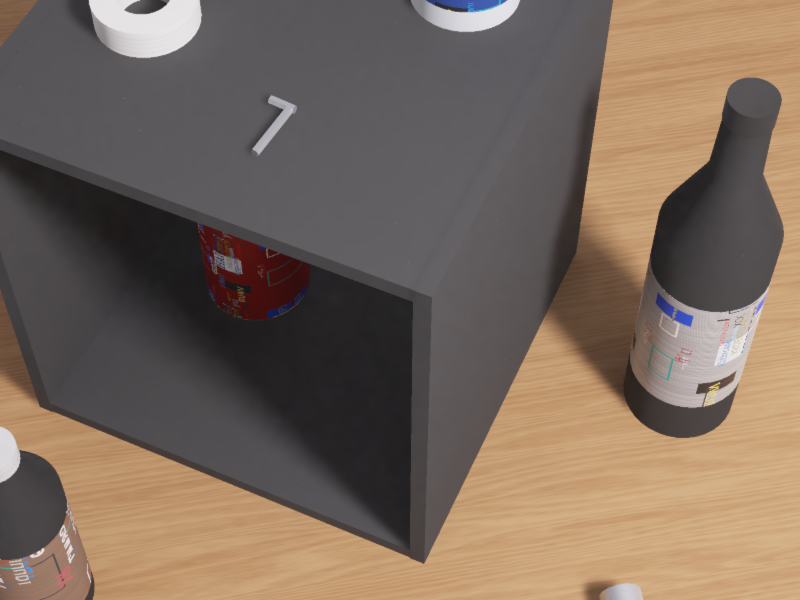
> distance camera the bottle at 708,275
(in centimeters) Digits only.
97.5
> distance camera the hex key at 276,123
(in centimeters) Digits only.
88.8
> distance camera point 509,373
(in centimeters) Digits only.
112.5
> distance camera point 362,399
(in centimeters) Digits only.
113.1
